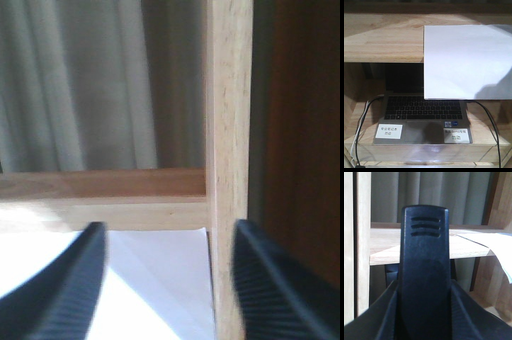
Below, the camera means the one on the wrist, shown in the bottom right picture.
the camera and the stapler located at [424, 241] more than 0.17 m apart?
no
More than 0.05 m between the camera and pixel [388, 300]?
yes
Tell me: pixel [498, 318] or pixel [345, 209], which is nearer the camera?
pixel [345, 209]
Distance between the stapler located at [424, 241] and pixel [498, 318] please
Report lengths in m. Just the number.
0.717
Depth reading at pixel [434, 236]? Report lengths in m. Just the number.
0.103
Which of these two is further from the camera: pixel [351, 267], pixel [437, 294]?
pixel [351, 267]
